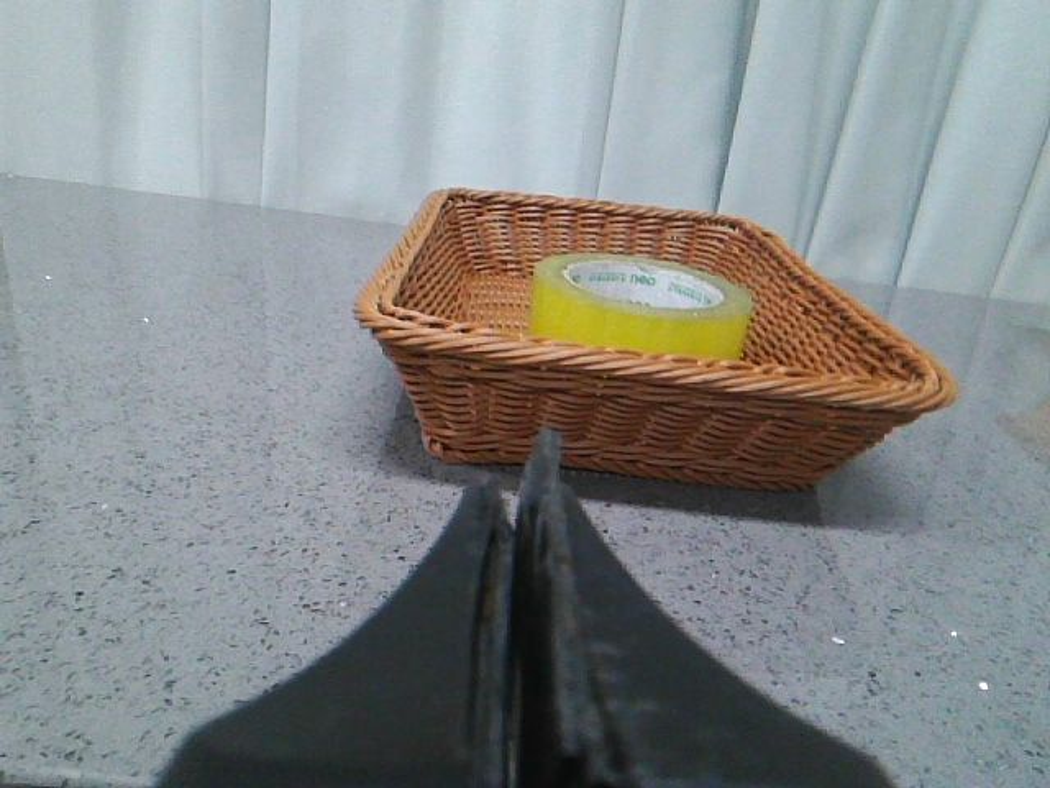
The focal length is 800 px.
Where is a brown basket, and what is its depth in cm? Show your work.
Position in the image: (657, 419)
Endpoints: (356, 316), (944, 368)
Size in pixels = √((944 − 356)² + (368 − 316)²) = 590 px
Actual size ≈ 23.8 cm
Depth = focal length × actual size / size in pixels = 800 × 23.8 / 590 = 32.3 cm
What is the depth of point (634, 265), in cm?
44.5
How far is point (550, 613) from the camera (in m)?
0.085
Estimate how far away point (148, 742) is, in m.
0.194
